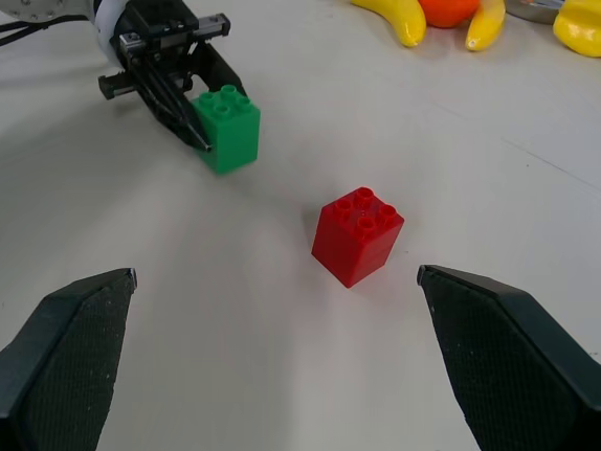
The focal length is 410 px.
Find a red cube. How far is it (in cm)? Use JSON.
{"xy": [355, 235], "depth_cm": 20.6}
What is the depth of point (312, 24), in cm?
47.2
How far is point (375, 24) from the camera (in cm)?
48.0
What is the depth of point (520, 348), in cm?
6.5
